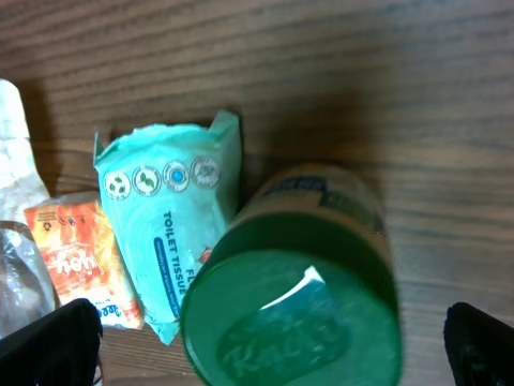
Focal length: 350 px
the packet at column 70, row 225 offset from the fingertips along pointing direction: 0.078 m
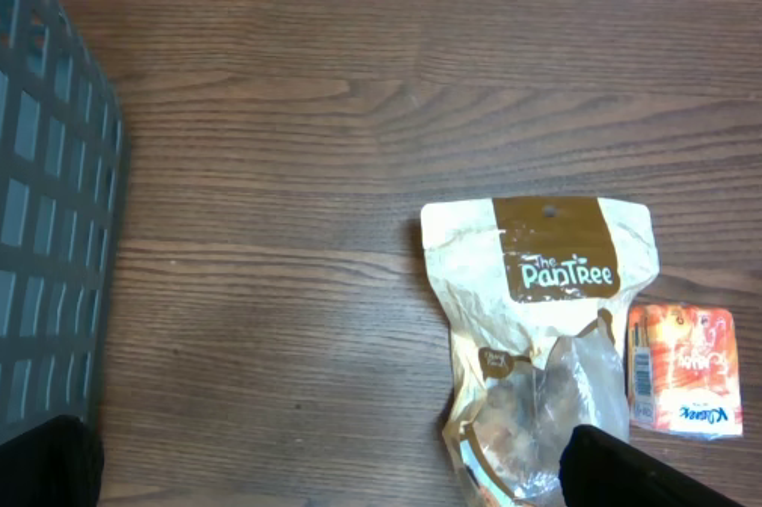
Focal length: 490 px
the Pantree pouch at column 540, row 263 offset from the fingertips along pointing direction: 0.184 m
